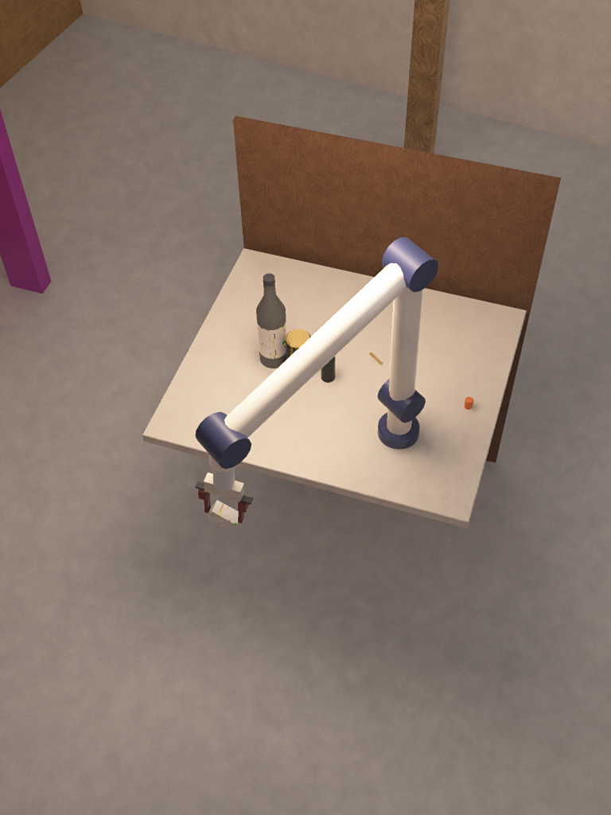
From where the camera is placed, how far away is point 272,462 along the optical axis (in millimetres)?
2499

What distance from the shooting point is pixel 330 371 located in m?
2.624

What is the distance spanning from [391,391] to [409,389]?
0.150 ft

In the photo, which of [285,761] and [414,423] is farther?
[285,761]

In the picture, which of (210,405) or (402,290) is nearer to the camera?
(402,290)

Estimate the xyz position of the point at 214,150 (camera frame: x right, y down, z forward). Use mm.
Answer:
(-411, -1158, 4522)

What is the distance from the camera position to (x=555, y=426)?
351.9 cm

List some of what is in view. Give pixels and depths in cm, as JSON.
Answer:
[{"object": "bottle", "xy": [271, 325], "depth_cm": 256.2}]

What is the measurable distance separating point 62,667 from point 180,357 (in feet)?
4.109

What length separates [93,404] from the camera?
11.862ft

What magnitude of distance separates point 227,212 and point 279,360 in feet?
5.750

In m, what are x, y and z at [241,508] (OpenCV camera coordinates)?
(-0.140, 0.222, 2.189)

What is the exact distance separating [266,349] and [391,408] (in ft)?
1.342

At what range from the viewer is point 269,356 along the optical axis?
2657 millimetres

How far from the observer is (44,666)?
2.992 metres

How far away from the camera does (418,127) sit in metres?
4.228

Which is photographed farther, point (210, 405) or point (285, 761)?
point (285, 761)

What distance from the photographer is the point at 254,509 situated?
10.909 ft
